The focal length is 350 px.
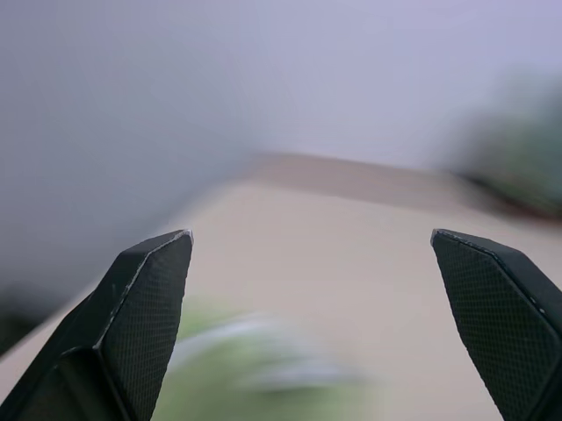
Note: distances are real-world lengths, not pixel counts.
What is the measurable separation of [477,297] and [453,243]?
16mm

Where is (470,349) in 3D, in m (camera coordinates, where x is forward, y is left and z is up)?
(0.082, -0.045, -0.033)

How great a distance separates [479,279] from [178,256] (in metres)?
0.074

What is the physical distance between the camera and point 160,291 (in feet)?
0.256

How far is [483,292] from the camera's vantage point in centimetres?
7.6

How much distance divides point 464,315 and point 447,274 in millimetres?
12

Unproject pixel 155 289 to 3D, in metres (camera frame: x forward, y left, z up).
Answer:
(0.075, 0.027, -0.017)

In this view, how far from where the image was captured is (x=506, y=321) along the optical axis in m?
0.068

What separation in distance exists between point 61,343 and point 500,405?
8.5 cm

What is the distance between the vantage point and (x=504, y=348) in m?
0.069

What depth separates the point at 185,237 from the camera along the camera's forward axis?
98 millimetres

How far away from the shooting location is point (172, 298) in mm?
86

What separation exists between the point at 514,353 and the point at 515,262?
0.018 m

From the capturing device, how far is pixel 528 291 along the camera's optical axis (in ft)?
0.210

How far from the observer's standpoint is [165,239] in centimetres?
8.6

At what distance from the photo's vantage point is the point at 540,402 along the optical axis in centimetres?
6.1

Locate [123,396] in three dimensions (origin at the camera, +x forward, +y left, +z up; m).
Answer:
(0.061, 0.028, -0.033)

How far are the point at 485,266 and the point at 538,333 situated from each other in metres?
0.018

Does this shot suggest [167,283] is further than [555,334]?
Yes
